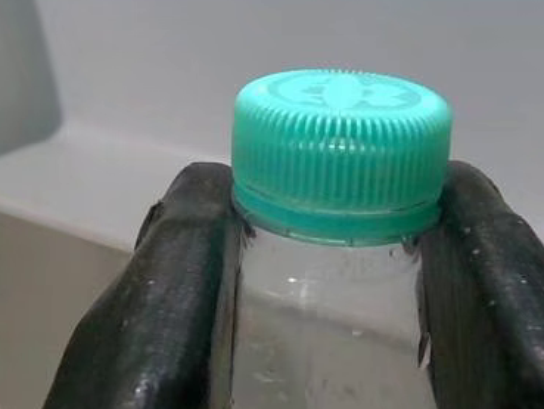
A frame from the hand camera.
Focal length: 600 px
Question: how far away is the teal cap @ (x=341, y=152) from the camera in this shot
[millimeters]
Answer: about 71 mm

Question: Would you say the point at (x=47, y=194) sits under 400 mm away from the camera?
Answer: yes

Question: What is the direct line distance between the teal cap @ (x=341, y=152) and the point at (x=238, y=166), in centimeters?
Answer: about 1.7 cm

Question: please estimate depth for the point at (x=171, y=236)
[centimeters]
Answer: about 7.4 cm

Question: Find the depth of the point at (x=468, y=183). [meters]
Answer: about 0.087 m

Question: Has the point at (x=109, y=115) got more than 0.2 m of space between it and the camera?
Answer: yes

